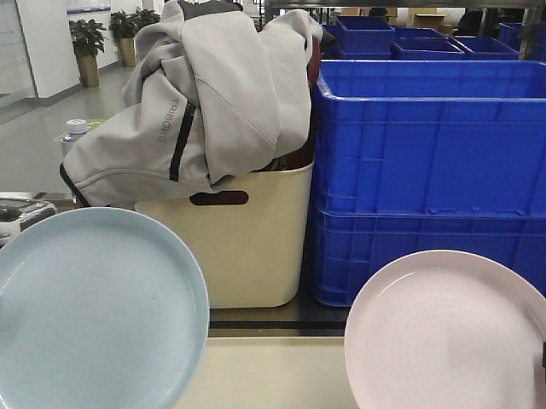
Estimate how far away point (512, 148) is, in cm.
53.8
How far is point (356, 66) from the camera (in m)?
0.79
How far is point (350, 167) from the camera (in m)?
0.55
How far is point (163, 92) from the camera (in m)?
0.43
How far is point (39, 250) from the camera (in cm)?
35.6
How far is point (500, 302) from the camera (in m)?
0.38
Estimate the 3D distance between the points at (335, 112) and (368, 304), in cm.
24.4
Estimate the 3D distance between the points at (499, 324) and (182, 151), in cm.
34.0
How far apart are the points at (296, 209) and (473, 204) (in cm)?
24.1
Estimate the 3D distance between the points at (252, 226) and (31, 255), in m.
0.28
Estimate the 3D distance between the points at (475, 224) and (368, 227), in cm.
14.9
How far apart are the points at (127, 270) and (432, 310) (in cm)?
27.7
